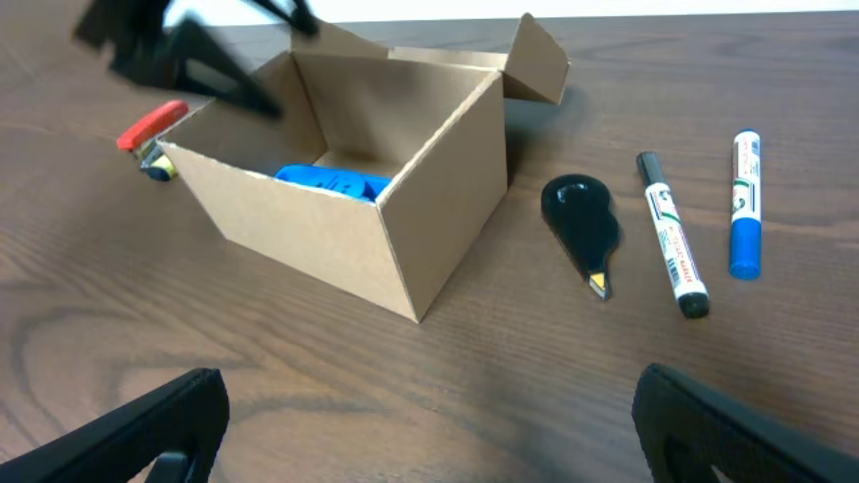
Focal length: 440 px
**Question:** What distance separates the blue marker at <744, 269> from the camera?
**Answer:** approximately 0.246 m

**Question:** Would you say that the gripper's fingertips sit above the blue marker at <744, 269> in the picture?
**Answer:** no

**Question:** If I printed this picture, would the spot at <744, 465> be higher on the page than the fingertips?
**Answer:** no

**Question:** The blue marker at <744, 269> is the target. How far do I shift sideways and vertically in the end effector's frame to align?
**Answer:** 0.181 m right, then 0.046 m down

